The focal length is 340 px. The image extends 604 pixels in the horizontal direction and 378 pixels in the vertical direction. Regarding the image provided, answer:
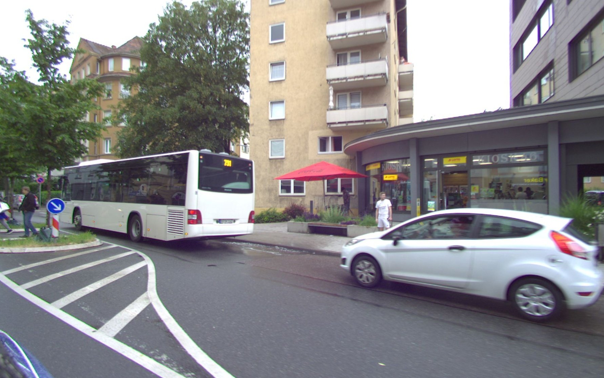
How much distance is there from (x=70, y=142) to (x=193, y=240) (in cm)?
429

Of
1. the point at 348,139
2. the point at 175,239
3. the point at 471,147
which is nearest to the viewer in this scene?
the point at 175,239

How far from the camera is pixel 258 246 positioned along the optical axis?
11.8m

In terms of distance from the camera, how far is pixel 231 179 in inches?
400

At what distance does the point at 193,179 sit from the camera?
30.1ft

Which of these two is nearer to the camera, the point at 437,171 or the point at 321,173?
the point at 437,171

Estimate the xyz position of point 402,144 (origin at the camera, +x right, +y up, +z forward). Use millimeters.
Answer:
(4760, 2068, 16154)

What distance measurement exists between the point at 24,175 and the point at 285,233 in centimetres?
1135

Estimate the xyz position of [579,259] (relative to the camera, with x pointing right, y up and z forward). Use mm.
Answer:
(3362, -835, 4166)

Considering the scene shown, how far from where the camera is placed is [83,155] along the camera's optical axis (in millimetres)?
10501

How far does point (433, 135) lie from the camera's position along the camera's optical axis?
14.8m

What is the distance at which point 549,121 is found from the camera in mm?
12281

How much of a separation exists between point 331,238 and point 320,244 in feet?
5.91

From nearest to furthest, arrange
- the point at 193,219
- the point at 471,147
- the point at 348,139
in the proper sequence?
the point at 193,219 < the point at 471,147 < the point at 348,139

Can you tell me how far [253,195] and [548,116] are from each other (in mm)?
10470

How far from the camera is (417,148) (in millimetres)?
15451

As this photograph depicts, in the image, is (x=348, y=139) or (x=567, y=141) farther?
(x=348, y=139)

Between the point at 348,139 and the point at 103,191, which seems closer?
the point at 103,191

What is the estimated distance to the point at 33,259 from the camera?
7.87 meters

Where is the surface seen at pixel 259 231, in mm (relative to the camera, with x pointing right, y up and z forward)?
(-1373, -1339, 10844)

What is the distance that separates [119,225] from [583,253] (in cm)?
1287

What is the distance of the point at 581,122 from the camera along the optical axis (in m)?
11.9

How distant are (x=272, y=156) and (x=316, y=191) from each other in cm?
415
